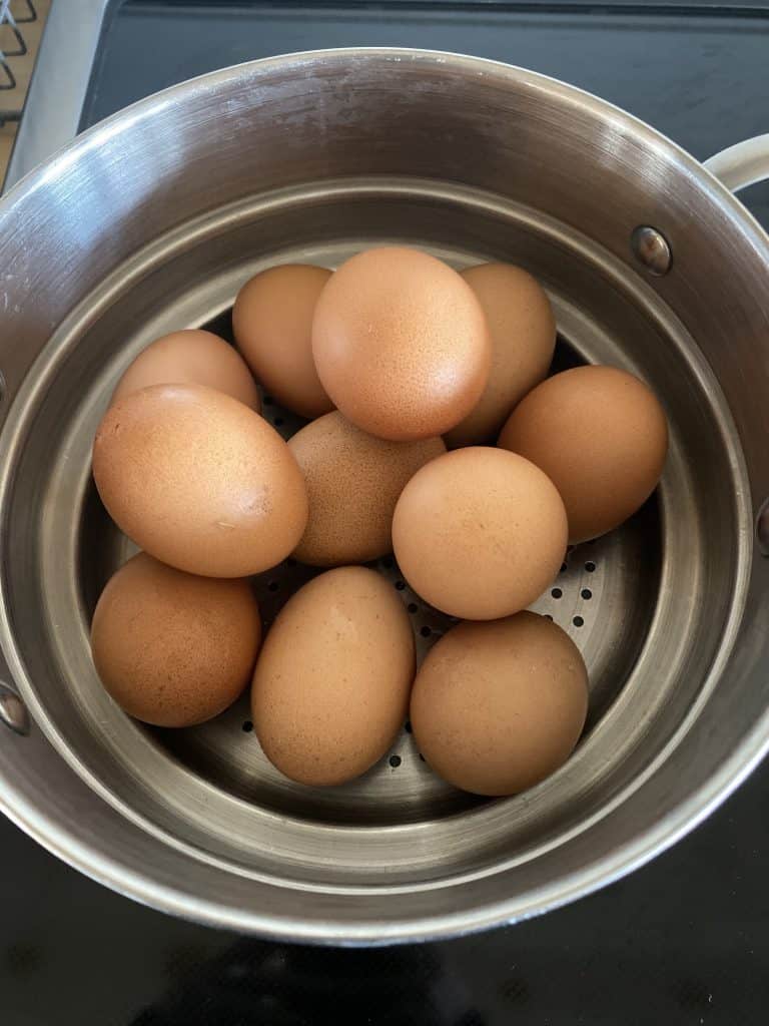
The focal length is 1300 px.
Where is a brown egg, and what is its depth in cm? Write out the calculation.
Pixel: (333, 677)
Edges: (304, 782), (364, 568)
Size in pixels = sqrt((364 - 304)^2 + (782 - 568)^2) = 222 px
Actual size: about 5.6 cm
Distance = focal length * actual size / size in pixels = 1300 * 5.6 / 222 = 32.8 cm
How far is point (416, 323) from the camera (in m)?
0.33
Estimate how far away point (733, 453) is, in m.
0.35
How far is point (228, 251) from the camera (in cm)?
39.1
